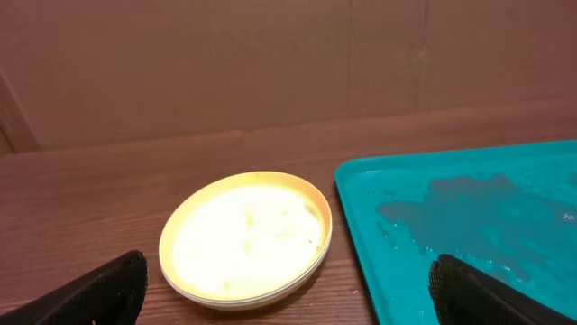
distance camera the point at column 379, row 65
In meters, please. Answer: It's roughly 0.581 meters from the lens.
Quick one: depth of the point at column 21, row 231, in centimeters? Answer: Somewhere near 38.1 centimeters.
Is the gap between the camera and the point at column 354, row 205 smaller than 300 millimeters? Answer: no
